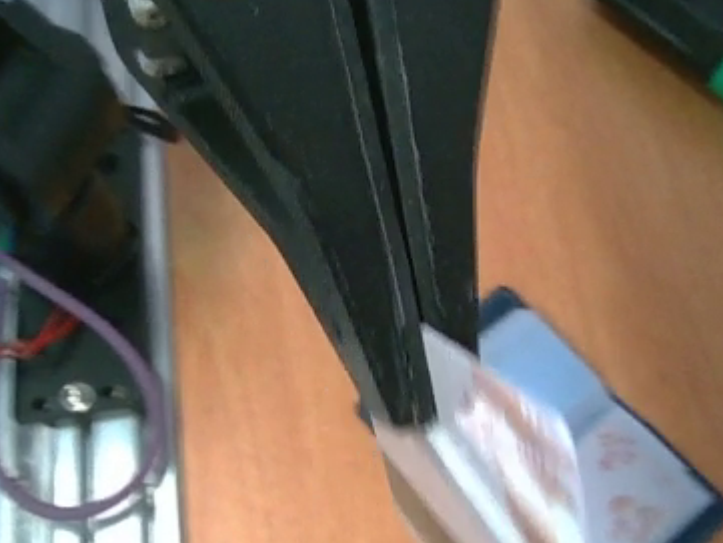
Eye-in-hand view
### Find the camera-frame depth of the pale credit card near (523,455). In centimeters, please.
8.6

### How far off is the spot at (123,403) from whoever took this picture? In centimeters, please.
39.5

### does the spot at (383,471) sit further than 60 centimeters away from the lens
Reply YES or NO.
NO.

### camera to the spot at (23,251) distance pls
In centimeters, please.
38.4

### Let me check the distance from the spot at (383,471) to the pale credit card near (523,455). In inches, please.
11.8

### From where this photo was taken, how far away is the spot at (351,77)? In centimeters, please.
8.9

